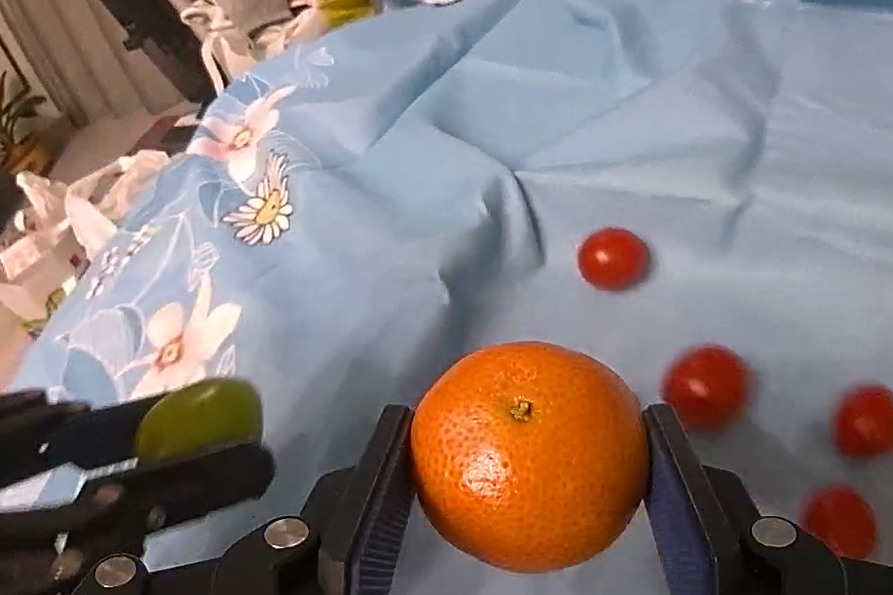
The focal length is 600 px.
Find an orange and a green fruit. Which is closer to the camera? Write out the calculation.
Orange: pixel (530, 442), depth ≈ 9.4 cm
Green fruit: pixel (210, 412), depth ≈ 14.4 cm
Depths: 9.4 < 14.4
Closer to the camera: orange
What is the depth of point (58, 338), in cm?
31.7
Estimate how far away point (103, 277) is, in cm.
35.0
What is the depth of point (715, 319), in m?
0.24
